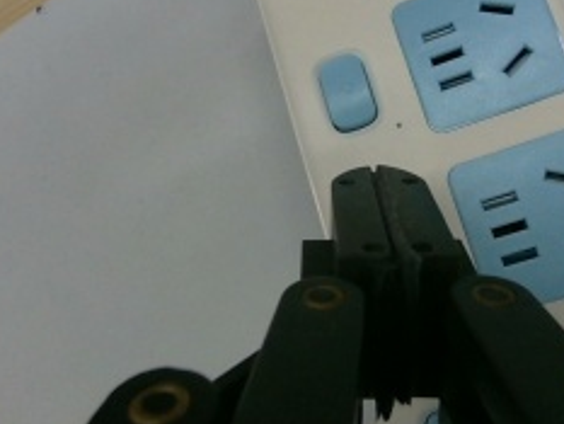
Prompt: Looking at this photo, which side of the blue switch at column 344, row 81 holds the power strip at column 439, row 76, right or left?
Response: Right.

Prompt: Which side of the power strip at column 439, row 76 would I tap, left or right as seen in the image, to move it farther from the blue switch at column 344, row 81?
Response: Left.

